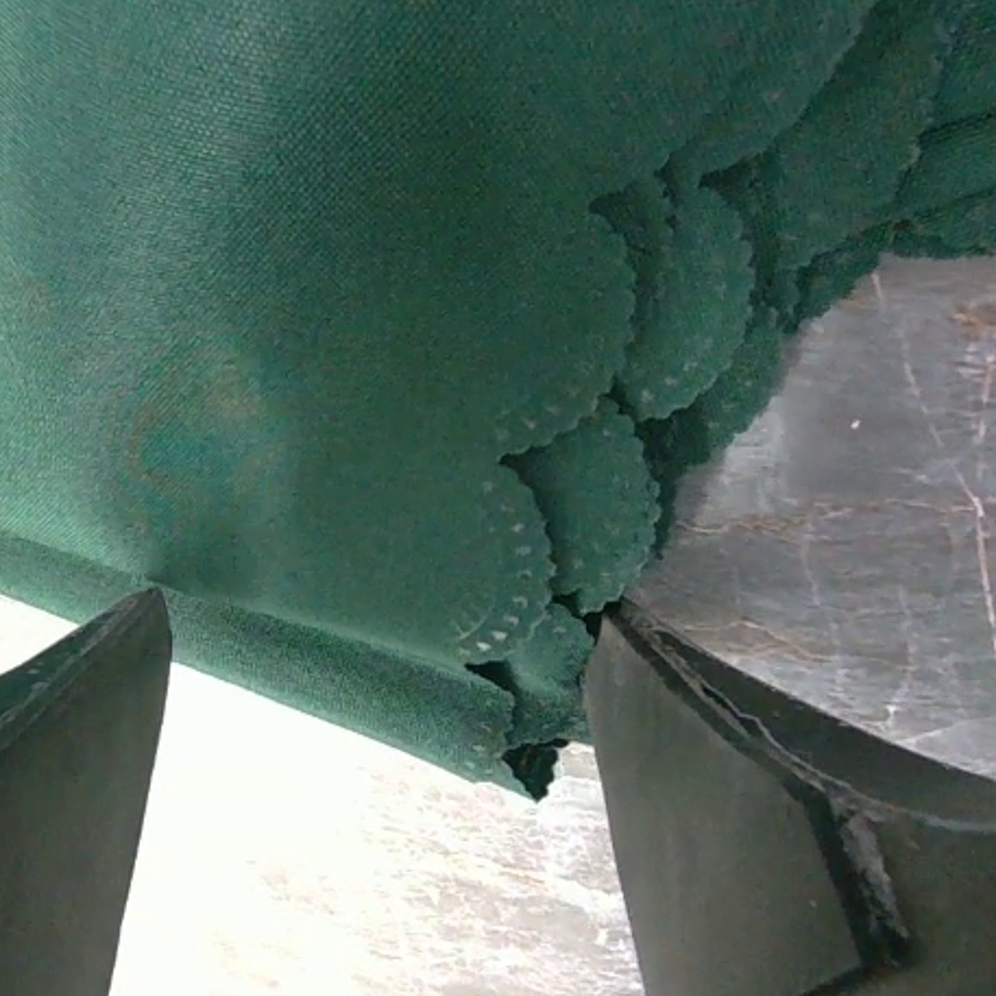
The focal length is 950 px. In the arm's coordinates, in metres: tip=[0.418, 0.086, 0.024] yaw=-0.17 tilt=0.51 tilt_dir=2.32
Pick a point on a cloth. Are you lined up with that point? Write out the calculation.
Cloth: pixel (249, 293)
Going straight down, the gripper lands at: (372, 610)
Gap right in the picture ≈ -0.017 m
Gap up in the picture ≈ 0.052 m
Picture right, in the arm's axes = (cos(yaw), sin(yaw)) = (cos(-0.17), sin(-0.17)) = (0.986, -0.169)
Picture up, in the arm's axes = (-sin(yaw), cos(yaw)) = (0.169, 0.986)
Move = gap right · picture right + gap up · picture up = -0.017 · (0.986, -0.169) + 0.052 · (0.169, 0.986) = (-0.008, 0.054) m
Goal = tip + move = (0.418, 0.086) + (-0.008, 0.054) = (0.410, 0.140) m
Distance to move = √((-0.008)² + 0.054²) = 0.055 m
Lined up (within 0.02 m)? 0.055 ≥ 0.02, so no
